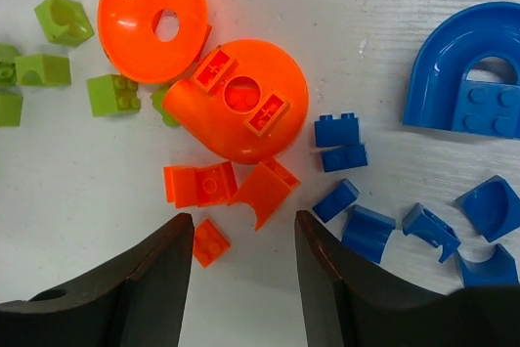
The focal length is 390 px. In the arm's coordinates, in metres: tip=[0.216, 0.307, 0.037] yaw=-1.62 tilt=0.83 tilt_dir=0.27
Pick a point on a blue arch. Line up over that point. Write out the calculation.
Blue arch: pixel (490, 74)
Going straight down, the gripper lands at: (256, 212)
Offset right in the picture ≈ 0.084 m
Offset up in the picture ≈ 0.050 m
Picture right, in the arm's axes = (cos(yaw), sin(yaw)) = (cos(-1.62), sin(-1.62)) = (-0.049, -0.999)
Picture up, in the arm's axes = (-sin(yaw), cos(yaw)) = (0.999, -0.049)
Move = offset right × picture right + offset up × picture up = 0.084 × (-0.049, -0.999) + 0.050 × (0.999, -0.049) = (0.046, -0.086) m
New position = tip + move = (0.216, 0.307) + (0.046, -0.086) = (0.262, 0.221) m
Distance to move = √(0.046² + (-0.086)²) = 0.098 m
Lined up before moving (within 0.02 m)? 0.098 ≥ 0.02, so no
